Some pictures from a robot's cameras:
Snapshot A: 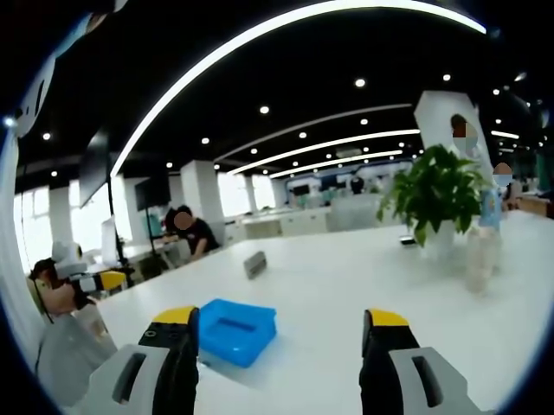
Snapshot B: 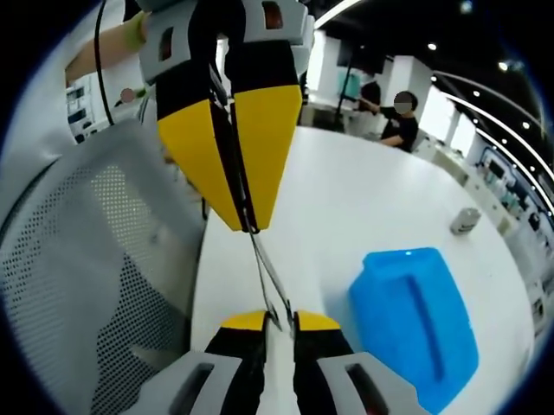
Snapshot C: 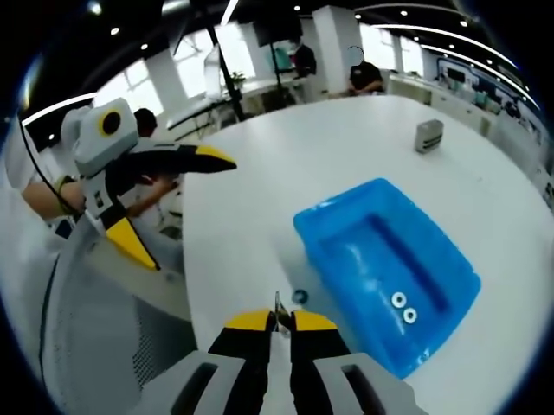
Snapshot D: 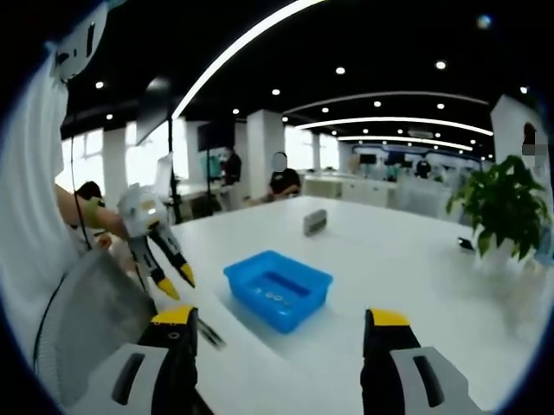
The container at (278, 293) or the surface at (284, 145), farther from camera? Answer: The surface at (284, 145) is further.
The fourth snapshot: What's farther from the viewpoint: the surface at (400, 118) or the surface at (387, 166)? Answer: The surface at (387, 166) sits farther back.
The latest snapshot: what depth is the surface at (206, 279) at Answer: Roughly 37.5 centimeters from the viewpoint.
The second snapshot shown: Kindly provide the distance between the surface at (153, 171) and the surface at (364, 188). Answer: Roughly 35.0 centimeters in a straight line.
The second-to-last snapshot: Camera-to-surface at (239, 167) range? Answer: The surface at (239, 167) sits about 36.7 centimeters away.
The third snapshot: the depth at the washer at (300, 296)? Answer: Close to 17.2 centimeters.
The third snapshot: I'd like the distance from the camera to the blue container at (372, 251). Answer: 18.5 centimeters, roughly.
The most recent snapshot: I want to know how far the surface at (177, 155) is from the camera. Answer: The camera is 347.7 centimeters from the surface at (177, 155).
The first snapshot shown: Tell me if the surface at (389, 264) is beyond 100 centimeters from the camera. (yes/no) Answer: no
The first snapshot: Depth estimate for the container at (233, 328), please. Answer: 33.4 centimeters or so.
